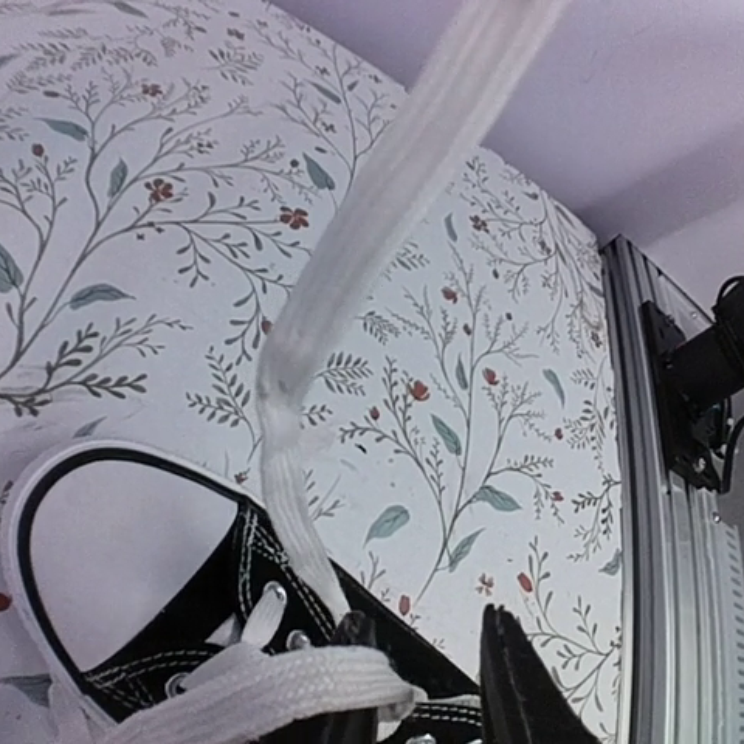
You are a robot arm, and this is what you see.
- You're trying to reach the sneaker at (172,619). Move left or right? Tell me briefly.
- Relative to the end effector, the sneaker at (172,619) falls on the left.
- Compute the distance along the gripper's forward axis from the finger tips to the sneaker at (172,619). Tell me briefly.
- To be level with the sneaker at (172,619), the gripper must still advance 12 millimetres.
